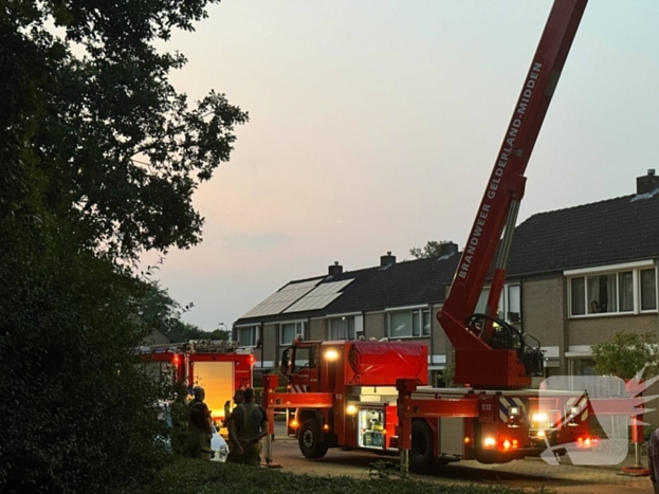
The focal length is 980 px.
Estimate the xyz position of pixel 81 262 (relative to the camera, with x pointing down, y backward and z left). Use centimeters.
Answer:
(12, -755, 191)

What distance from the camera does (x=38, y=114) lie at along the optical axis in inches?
335

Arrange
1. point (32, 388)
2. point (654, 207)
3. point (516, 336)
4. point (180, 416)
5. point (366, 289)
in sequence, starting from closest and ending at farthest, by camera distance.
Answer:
1. point (32, 388)
2. point (180, 416)
3. point (516, 336)
4. point (654, 207)
5. point (366, 289)

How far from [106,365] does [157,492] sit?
1.35 metres

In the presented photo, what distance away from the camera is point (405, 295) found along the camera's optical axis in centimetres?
4601

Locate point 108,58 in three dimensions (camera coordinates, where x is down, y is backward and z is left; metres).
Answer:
(-2.79, -14.48, 3.28)

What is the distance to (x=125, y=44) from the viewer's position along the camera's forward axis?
1412 centimetres

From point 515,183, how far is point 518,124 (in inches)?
36.6

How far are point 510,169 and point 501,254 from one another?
1343 mm

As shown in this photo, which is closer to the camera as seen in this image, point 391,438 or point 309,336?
point 391,438

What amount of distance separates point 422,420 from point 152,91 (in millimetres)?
7252

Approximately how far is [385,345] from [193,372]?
21.1 feet

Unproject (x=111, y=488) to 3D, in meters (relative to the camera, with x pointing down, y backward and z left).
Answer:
(1.75, -7.08, 1.58)

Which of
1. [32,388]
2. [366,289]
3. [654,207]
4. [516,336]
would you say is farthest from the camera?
[366,289]

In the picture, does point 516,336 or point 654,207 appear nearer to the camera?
point 516,336

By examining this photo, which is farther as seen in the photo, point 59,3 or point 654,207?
point 654,207

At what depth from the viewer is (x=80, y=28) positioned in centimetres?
1341

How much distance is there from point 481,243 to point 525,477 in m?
4.24

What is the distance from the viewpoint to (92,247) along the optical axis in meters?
9.61

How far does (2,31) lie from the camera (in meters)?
8.33

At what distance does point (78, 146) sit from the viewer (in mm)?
15301

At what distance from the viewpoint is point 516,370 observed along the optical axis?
14994mm

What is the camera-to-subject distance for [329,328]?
172 ft
